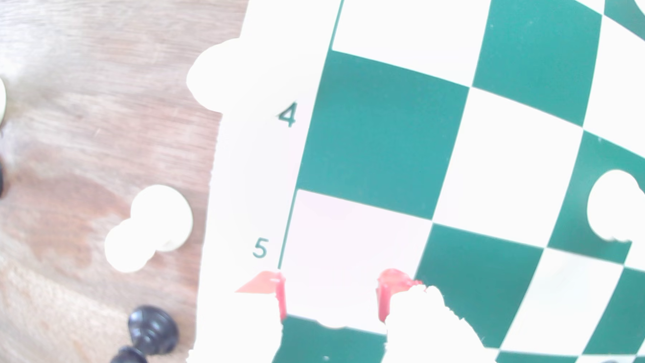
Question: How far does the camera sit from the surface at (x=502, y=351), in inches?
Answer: About 5.0 inches.

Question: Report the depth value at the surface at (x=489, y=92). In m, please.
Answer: About 0.108 meters.

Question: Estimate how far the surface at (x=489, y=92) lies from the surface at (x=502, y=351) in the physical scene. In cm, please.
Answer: About 8.3 centimeters.

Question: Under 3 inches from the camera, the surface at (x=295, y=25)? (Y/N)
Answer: N.

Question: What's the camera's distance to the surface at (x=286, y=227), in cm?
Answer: About 11.9 centimeters.

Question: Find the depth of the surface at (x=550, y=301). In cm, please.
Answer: About 12.1 centimeters.

